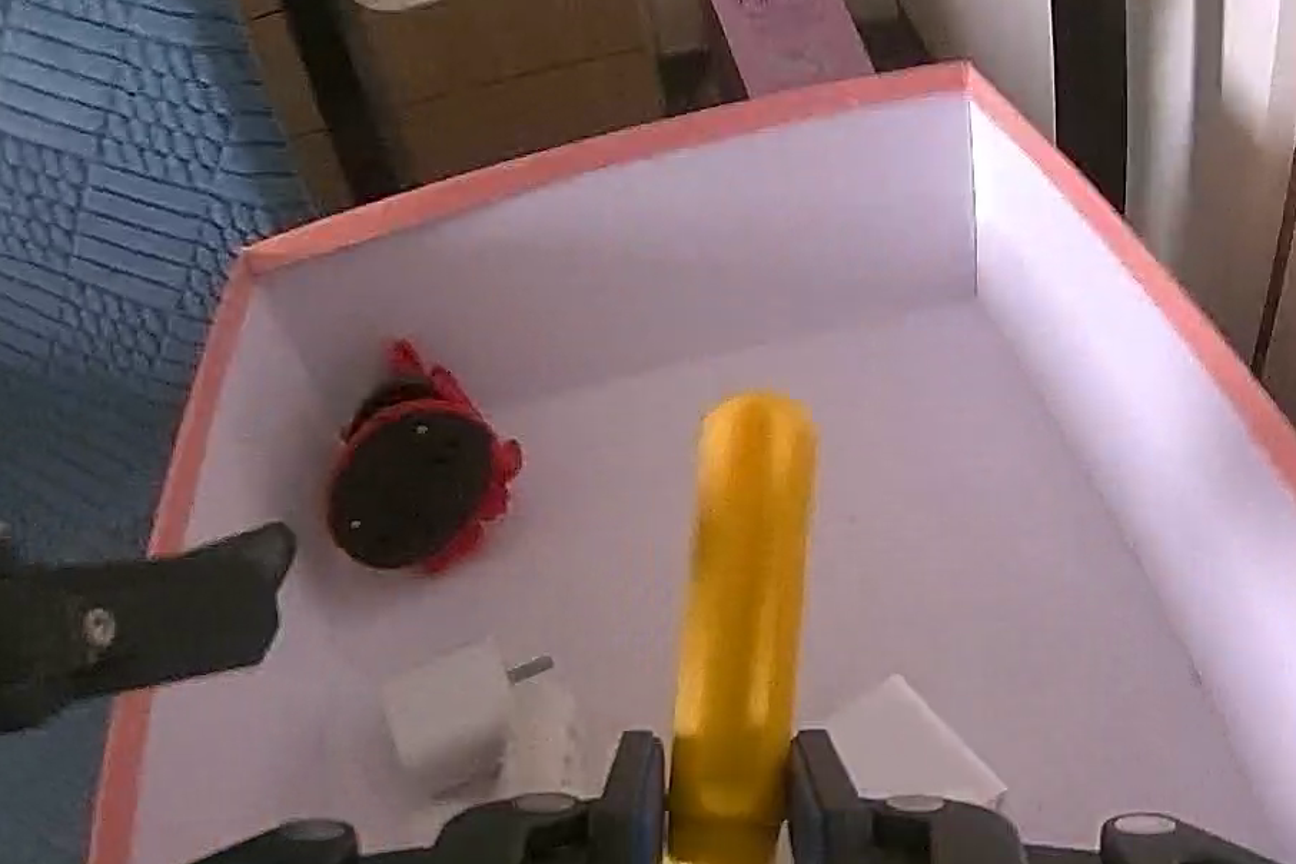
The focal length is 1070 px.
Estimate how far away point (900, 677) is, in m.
0.322
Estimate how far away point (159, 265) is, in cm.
39.5
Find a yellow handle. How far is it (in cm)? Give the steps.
Position in the image: (757, 444)
Edges: (678, 688), (795, 699)
Span in the image = sqrt((795 - 678)^2 + (699 - 688)^2) = 118 px
Physical span ≈ 1.4 cm
Distance from the camera = focal length * physical span / span in the image = 1070 * 1.4 / 118 = 12.7 cm
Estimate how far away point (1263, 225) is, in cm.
42.2
